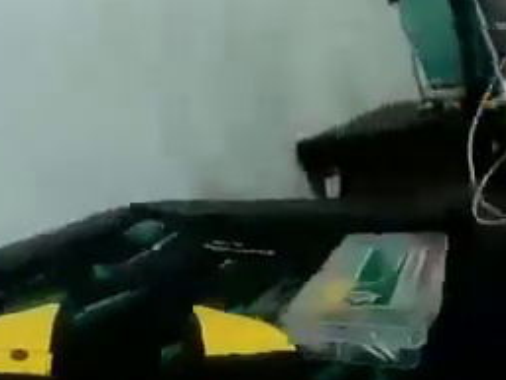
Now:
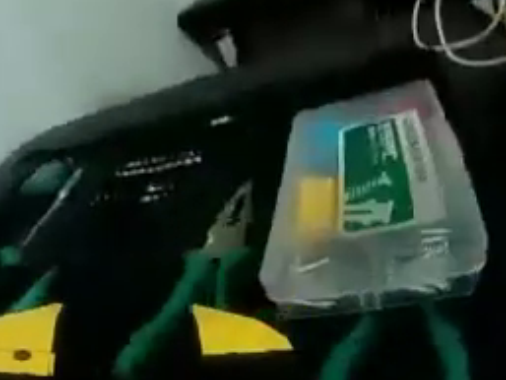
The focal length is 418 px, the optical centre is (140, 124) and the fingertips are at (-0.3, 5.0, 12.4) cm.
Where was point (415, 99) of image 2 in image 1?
[431, 242]
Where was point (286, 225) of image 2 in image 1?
[308, 295]
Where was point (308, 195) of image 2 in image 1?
[329, 285]
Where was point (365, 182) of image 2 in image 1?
[369, 279]
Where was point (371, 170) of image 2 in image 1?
[377, 274]
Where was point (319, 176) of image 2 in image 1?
[343, 271]
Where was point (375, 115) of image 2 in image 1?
[399, 244]
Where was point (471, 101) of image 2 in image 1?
[480, 254]
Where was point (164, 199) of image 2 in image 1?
[233, 270]
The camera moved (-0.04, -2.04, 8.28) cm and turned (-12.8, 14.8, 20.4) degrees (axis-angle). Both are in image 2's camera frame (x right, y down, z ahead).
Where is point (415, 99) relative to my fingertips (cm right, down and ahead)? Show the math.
In image 1: (431, 242)
Lens distortion: too large to triangulate
Estimated depth ≈ 16.0 cm
Right of the camera ≈ 12.5 cm
Down from the camera ≈ -1.1 cm
From the fingertips = (right, down, depth) − fingertips = (12.5, -1.1, 16.0) − (-0.3, 5.0, 12.4) = (12.8, -6.1, 3.6) cm
If I closed now, would that point be between the fingertips? no
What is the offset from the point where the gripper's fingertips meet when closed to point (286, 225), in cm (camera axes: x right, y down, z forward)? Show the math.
In image 1: (308, 295)
Lens distortion: too large to triangulate
Estimated depth ≈ 14.6 cm
Right of the camera ≈ 5.4 cm
Down from the camera ≈ 3.8 cm
From the fingertips = (right, down, depth) − fingertips = (5.4, 3.8, 14.6) − (-0.3, 5.0, 12.4) = (5.7, -1.2, 2.2) cm
If I closed now, would that point be between the fingertips? no
